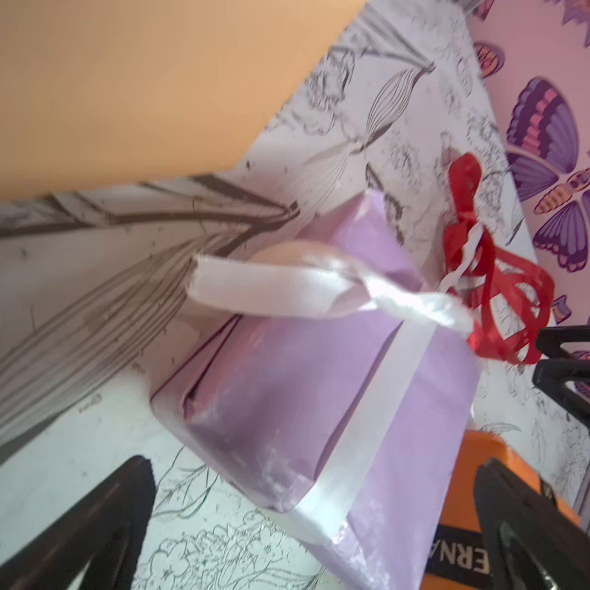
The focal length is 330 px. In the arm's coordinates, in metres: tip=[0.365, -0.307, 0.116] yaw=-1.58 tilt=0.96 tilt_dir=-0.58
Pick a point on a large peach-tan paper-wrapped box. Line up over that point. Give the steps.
Large peach-tan paper-wrapped box: at (39, 102)
Going straight down, the gripper lands at: (274, 464)
Offset right in the picture ≈ -0.082 m
Offset up in the picture ≈ 0.098 m
Picture right, in the arm's axes = (cos(yaw), sin(yaw)) = (cos(-1.58), sin(-1.58)) = (-0.009, -1.000)
Picture up, in the arm's axes = (-sin(yaw), cos(yaw)) = (1.000, -0.009)
Move = offset right * picture right + offset up * picture up = -0.082 * (-0.009, -1.000) + 0.098 * (1.000, -0.009) = (0.099, 0.081) m
Target = tip + move = (0.365, -0.307) + (0.099, 0.081) = (0.464, -0.226) m
Length of the move = sqrt(0.099^2 + 0.081^2) = 0.128 m
Lined up to begin with (within 0.02 m)? 0.128 >= 0.02, so no
